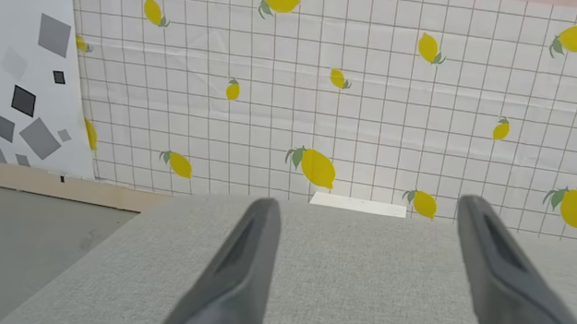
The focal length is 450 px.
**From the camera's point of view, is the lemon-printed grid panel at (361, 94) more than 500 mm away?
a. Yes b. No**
a

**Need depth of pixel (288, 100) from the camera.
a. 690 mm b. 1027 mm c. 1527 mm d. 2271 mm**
b

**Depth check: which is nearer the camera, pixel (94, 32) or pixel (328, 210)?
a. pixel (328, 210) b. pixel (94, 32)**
a

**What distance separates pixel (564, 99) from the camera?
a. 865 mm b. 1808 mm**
a

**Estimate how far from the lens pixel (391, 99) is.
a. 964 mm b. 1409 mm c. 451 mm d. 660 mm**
a

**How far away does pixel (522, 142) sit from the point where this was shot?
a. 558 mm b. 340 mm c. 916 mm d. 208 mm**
c

